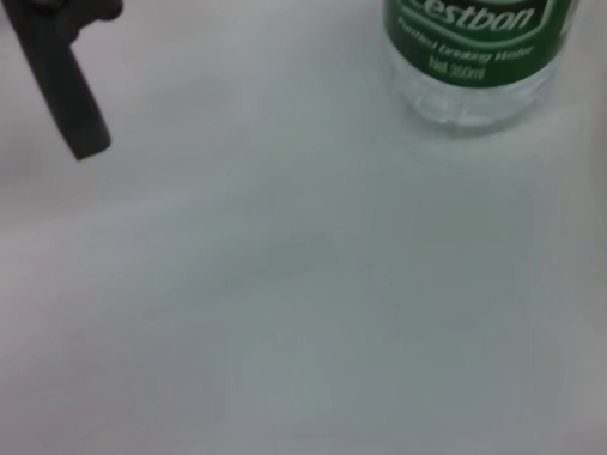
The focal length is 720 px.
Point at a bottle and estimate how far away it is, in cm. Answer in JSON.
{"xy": [478, 24], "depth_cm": 19.2}
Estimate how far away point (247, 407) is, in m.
0.211
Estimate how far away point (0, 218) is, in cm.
23.6
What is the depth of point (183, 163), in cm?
24.4
